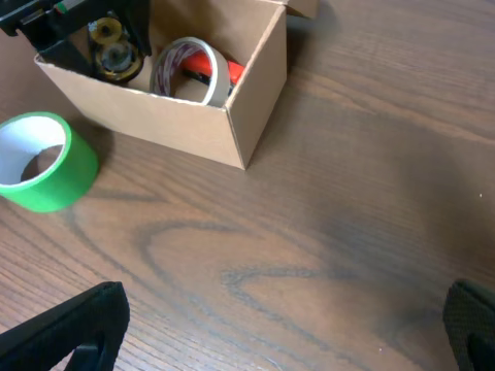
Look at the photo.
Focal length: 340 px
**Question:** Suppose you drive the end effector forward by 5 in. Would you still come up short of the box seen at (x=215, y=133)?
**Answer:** Yes

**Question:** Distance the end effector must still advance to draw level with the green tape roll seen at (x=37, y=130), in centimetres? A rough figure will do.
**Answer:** 26 cm

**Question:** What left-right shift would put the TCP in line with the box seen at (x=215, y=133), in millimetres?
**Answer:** 63 mm left

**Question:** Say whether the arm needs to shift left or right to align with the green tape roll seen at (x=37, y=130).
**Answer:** Left

